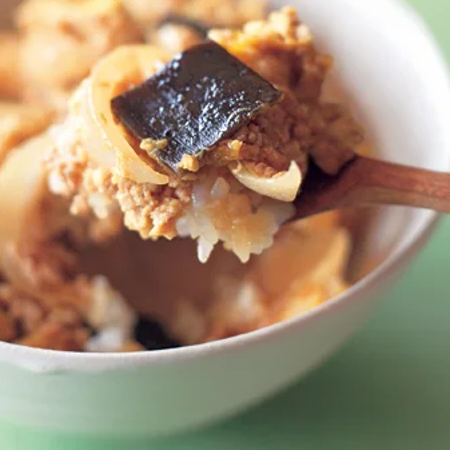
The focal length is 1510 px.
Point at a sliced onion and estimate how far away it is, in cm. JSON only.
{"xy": [102, 104], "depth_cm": 28.5}
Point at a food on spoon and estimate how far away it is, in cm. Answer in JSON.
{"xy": [203, 136], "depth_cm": 27.4}
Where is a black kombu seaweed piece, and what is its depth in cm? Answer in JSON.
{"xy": [194, 102], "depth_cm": 28.0}
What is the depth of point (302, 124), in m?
0.289
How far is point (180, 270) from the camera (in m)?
0.356
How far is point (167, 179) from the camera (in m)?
0.276
